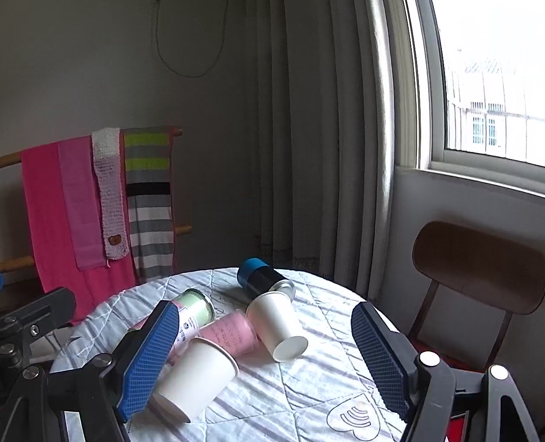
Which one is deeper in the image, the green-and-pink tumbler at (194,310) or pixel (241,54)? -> That's pixel (241,54).
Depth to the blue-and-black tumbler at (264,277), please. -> The depth is 467 mm.
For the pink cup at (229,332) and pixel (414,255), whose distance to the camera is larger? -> It's pixel (414,255).
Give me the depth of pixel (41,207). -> 834 mm or so.
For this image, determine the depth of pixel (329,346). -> 364 mm or so.
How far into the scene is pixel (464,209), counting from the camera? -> 677 mm from the camera.
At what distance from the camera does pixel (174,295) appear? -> Around 501 mm.
